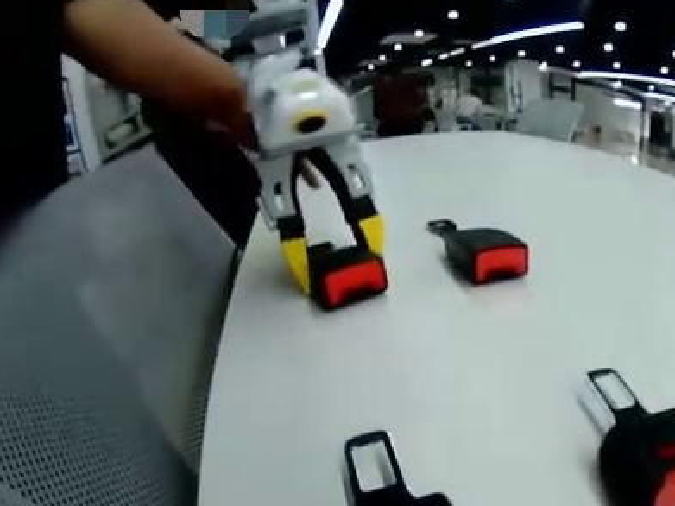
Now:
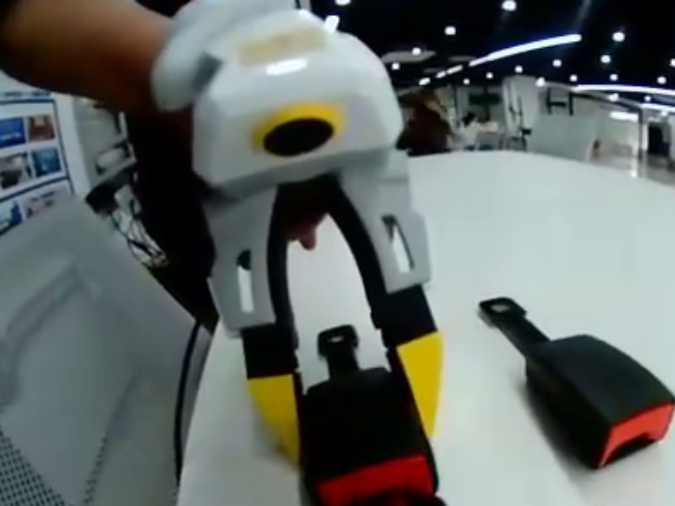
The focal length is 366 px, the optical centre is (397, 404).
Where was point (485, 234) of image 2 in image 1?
[449, 189]
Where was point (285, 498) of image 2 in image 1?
[297, 306]
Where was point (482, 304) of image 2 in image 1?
[429, 223]
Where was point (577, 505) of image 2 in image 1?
[463, 300]
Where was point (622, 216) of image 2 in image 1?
[572, 180]
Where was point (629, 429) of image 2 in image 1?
[493, 259]
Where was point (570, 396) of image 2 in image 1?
[461, 248]
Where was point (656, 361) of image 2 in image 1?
[545, 251]
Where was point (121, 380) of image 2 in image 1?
[188, 261]
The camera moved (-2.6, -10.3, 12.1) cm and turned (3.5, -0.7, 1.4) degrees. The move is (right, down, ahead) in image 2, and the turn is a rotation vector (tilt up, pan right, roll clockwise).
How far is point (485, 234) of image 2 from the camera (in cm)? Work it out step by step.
In image 1: (449, 189)
Lens distortion: too large to triangulate
Estimated depth ≈ 39.4 cm
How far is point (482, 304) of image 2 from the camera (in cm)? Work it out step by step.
In image 1: (429, 223)
Lens distortion: too large to triangulate
Estimated depth ≈ 25.3 cm
